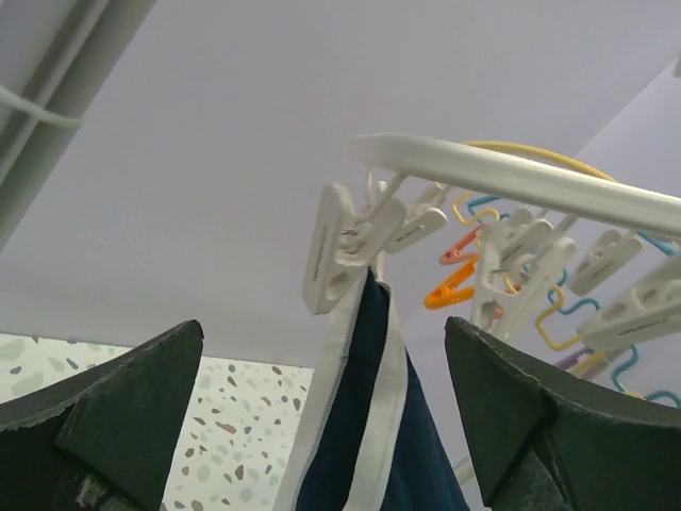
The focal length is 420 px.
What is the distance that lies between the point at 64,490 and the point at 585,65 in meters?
0.73

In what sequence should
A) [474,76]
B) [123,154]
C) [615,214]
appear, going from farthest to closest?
[474,76] → [123,154] → [615,214]

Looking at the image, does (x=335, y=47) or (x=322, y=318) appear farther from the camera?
(x=322, y=318)

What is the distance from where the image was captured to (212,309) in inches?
22.10

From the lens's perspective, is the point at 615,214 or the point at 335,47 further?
the point at 335,47

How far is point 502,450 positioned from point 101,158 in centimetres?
40.1

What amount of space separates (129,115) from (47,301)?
0.22m

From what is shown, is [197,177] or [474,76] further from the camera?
[474,76]

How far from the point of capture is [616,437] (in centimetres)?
5.8

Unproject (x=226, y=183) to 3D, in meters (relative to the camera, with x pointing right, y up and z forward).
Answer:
(-0.131, 0.082, 0.449)

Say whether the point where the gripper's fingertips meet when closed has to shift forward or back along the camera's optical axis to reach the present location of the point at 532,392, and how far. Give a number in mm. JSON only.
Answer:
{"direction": "back", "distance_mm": 64}

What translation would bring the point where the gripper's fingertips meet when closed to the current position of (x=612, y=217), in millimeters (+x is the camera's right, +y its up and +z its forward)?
(111, 40, 11)

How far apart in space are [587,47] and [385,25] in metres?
0.34

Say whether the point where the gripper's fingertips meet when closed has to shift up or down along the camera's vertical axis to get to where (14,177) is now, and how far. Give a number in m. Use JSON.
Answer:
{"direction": "up", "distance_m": 0.043}

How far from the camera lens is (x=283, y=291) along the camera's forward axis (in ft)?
2.00

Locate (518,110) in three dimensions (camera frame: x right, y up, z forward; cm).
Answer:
(24.6, 21.3, 59.0)

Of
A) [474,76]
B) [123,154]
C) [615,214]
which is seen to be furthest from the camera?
[474,76]

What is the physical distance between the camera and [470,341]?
122 mm

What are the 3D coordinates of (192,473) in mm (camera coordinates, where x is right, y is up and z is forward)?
(-172, -237, 454)

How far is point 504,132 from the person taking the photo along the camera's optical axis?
0.61 m

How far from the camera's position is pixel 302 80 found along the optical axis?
41.6 centimetres

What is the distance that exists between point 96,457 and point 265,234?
0.45 metres

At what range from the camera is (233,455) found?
511 millimetres

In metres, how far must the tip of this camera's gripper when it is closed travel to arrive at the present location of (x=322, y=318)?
0.56

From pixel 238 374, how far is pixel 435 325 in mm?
383

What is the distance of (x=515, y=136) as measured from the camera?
0.63m

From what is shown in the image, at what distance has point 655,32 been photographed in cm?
61.7
